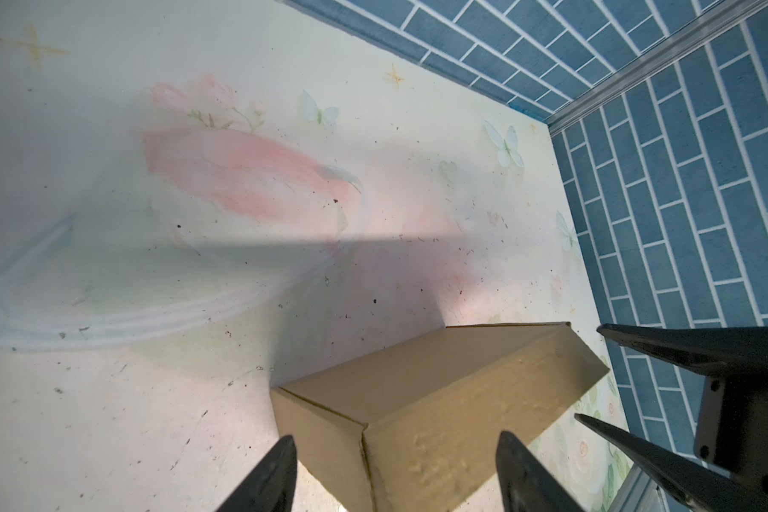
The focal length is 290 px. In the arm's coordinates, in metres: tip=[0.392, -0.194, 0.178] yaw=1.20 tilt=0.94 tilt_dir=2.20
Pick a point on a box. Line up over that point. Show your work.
Box: at (395, 422)
Going straight down, the gripper lands at: (340, 429)
Gap right in the image ≈ 0.020 m
Gap up in the image ≈ 0.002 m
Image right, in the arm's axes = (cos(yaw), sin(yaw)) = (cos(1.20), sin(1.20)) = (0.362, 0.932)
Image up, in the arm's axes = (-sin(yaw), cos(yaw)) = (-0.932, 0.362)
Move = gap right × image right + gap up × image up = 0.020 × (0.362, 0.932) + 0.002 × (-0.932, 0.362) = (0.005, 0.019) m
Target = tip + move = (0.392, -0.194) + (0.005, 0.019) = (0.397, -0.175) m
Distance to move = √(0.005² + 0.019²) = 0.01965 m
Lined up to begin with (within 0.02 m)? 0.01965 < 0.02, so yes
